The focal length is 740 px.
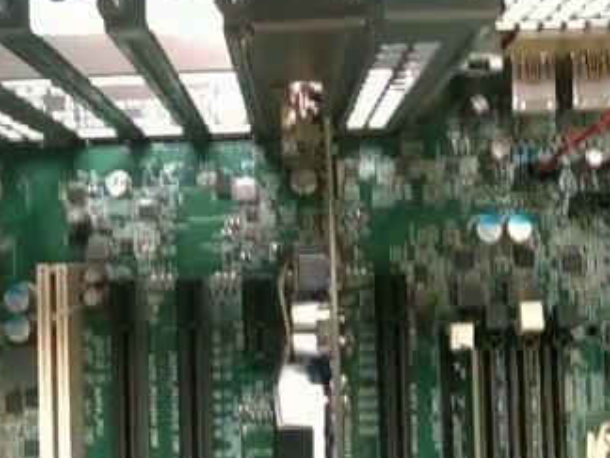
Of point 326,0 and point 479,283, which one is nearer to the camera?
point 326,0

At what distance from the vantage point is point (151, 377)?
0.230 meters

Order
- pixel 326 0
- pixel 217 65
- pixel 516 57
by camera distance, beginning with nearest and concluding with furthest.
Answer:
pixel 326 0
pixel 217 65
pixel 516 57

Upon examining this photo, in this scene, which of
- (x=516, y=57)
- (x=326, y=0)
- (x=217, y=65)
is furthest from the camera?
(x=516, y=57)

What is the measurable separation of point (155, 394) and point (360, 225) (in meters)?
0.084

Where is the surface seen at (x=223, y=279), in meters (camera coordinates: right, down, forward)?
(-0.026, 0.016, 0.233)

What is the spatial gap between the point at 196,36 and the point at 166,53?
10mm

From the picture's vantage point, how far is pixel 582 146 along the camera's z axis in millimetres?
235

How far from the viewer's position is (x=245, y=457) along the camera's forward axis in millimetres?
229

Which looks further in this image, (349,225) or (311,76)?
(349,225)

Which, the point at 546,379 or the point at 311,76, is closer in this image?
the point at 311,76

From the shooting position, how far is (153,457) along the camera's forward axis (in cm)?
22.9

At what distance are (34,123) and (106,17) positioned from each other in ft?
0.290

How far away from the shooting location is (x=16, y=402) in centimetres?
22.7

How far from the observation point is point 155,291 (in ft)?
0.761

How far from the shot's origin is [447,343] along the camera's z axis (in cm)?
23.3

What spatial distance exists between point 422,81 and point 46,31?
0.085m

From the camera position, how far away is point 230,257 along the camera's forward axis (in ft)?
0.766

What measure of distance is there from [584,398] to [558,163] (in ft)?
0.242

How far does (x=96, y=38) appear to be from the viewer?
0.138 meters

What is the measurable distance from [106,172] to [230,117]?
4.6 centimetres

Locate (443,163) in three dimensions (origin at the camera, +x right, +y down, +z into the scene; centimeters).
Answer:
(4.3, -2.1, 23.6)

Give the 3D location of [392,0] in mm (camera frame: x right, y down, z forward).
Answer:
(15, -39, 127)
